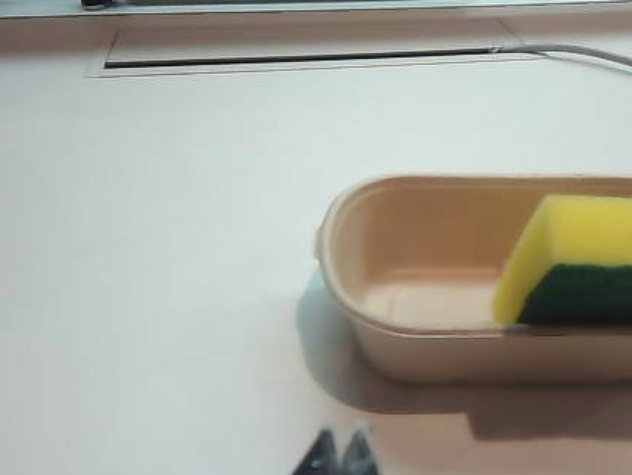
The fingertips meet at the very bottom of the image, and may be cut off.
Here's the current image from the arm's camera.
Query: sideways move needed to align with the sponge, in millimeters? Tell me briefly.
Result: Estimate: 73 mm to the right.
